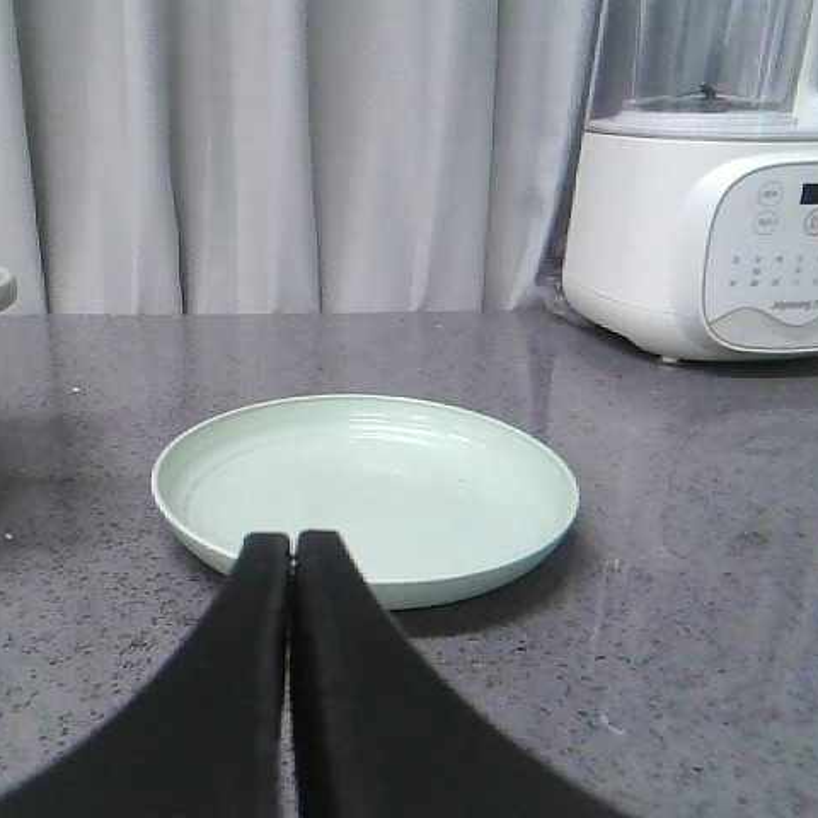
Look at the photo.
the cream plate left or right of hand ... Right
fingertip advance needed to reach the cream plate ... 0.271 meters
